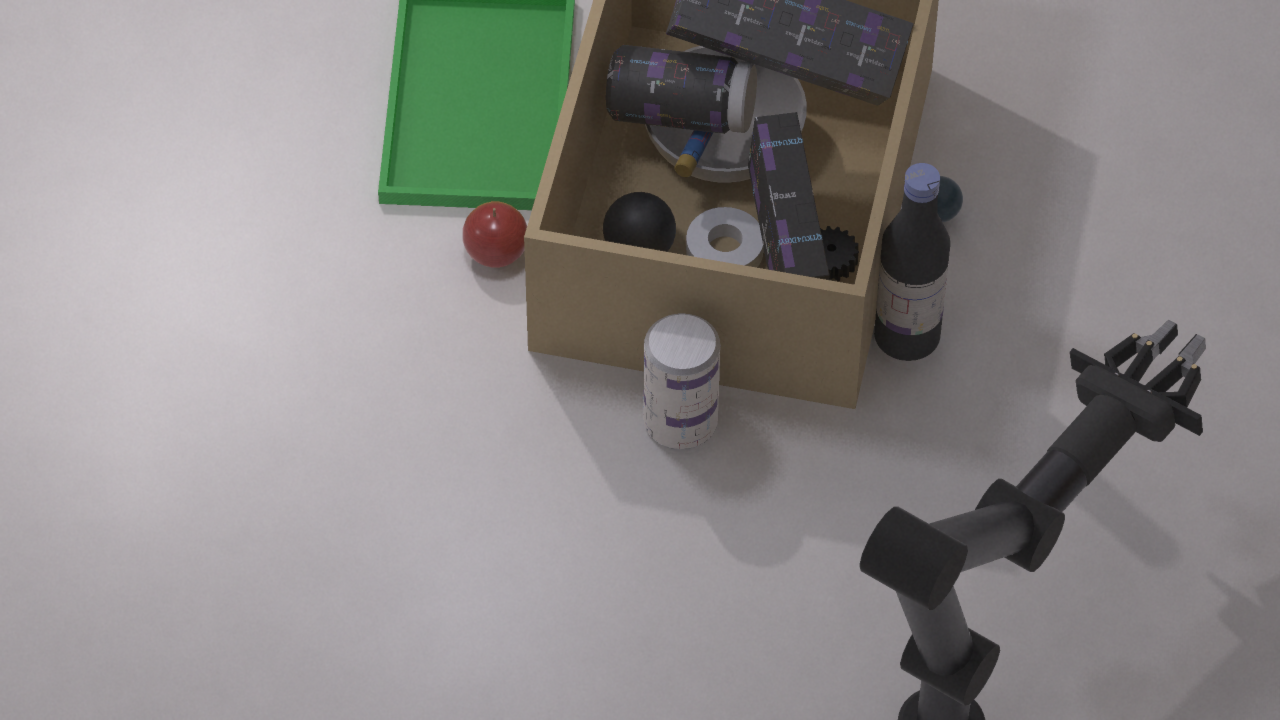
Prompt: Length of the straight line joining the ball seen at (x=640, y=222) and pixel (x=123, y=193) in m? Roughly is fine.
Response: ~0.5 m

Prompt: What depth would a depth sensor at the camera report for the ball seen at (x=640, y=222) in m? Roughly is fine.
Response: ~3.7 m

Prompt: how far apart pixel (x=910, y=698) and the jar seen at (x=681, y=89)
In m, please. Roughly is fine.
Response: ~0.6 m

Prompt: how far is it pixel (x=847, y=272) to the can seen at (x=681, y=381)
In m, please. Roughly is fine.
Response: ~0.3 m

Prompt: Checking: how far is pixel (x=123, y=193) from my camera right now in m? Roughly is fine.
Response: ~3.8 m

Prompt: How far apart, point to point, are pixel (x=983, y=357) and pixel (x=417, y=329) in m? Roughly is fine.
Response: ~0.5 m

